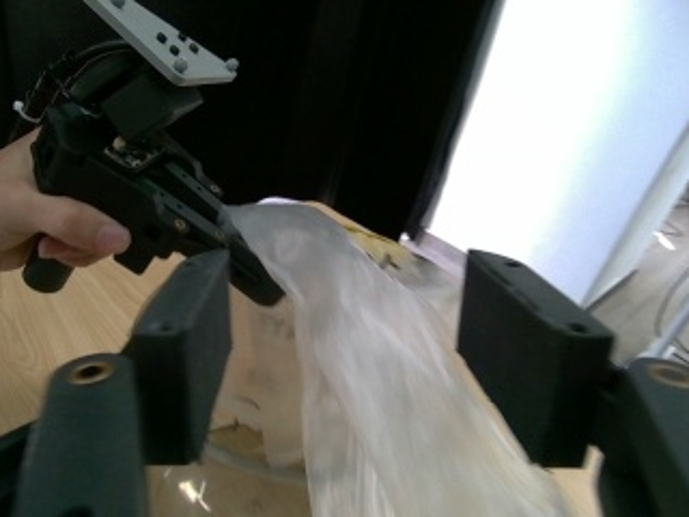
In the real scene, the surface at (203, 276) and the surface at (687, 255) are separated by 3.408 m, point to point.
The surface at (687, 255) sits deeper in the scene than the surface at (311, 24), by 1.449 m.
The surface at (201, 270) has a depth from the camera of 0.087 m.
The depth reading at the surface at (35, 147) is 0.203 m.
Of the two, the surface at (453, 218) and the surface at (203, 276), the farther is the surface at (453, 218).
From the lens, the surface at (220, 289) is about 0.086 m away.
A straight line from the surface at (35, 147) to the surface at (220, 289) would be 0.176 m long.
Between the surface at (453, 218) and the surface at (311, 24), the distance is 1.000 m.
